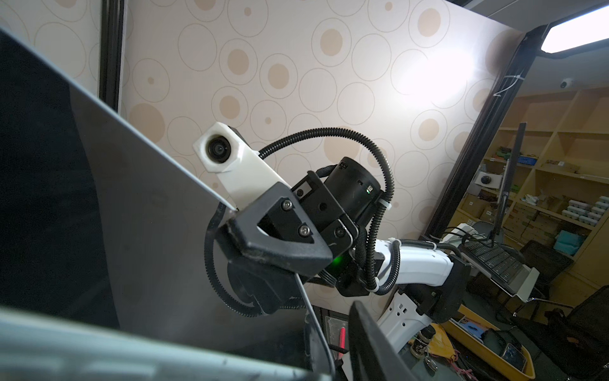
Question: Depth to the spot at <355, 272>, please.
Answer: 249 mm.

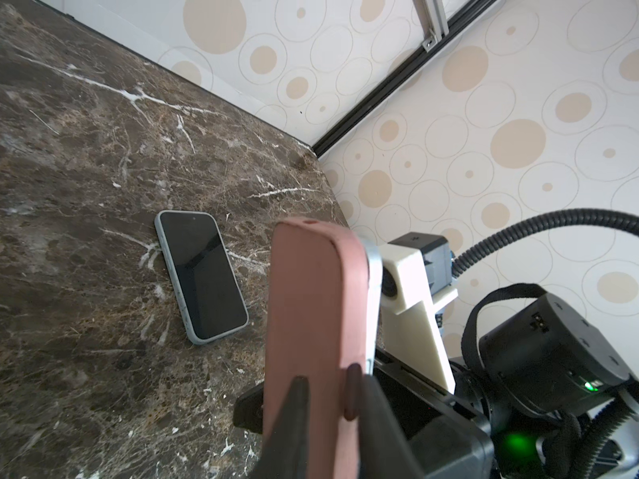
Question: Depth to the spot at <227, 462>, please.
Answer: 255 mm.

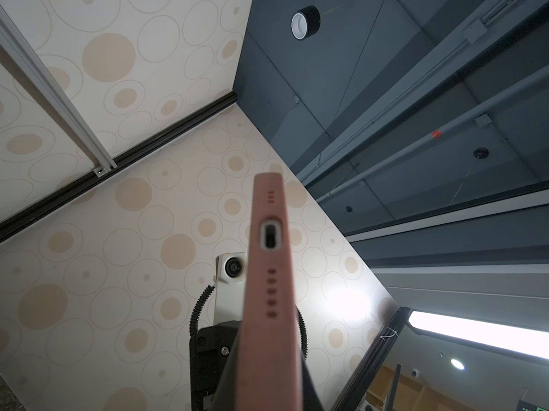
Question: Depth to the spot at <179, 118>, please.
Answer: 787 mm.

